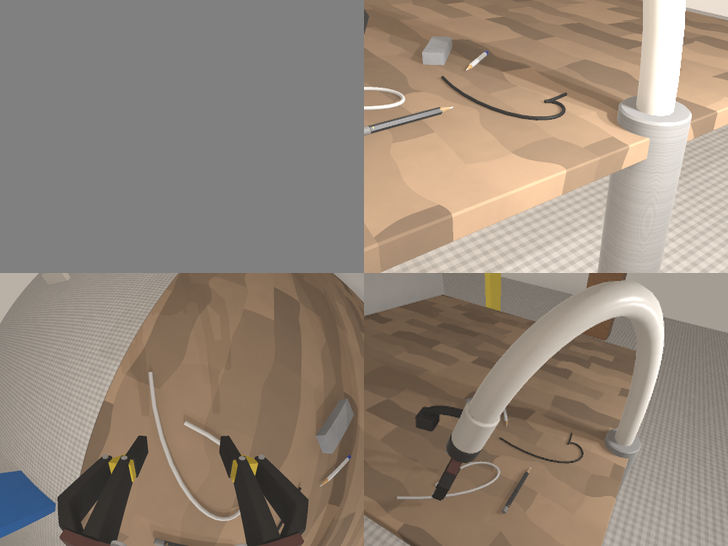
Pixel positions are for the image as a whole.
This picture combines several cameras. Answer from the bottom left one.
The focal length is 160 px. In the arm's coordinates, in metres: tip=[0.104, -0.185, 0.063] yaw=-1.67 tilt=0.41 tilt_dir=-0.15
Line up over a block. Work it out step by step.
Block: at (335, 426)
Spot straight below the gripper: (183, 443)
Gap right in the image ≈ 0.216 m
Gap up in the image ≈ 0.008 m
Image right, in the arm's axes = (cos(yaw), sin(yaw)) = (cos(-1.67), sin(-1.67)) = (-0.099, -0.995)
Image up, in the arm's axes = (-sin(yaw), cos(yaw)) = (0.995, -0.099)
Move = gap right × image right + gap up × image up = 0.216 × (-0.099, -0.995) + 0.008 × (0.995, -0.099) = (-0.013, -0.216) m
Goal = tip + move = (0.104, -0.185) + (-0.013, -0.216) = (0.091, -0.401) m
Length of the move = √((-0.013)² + (-0.216)²) = 0.216 m
Lined up already (within 0.02 m)? 0.216 ≥ 0.02, so no
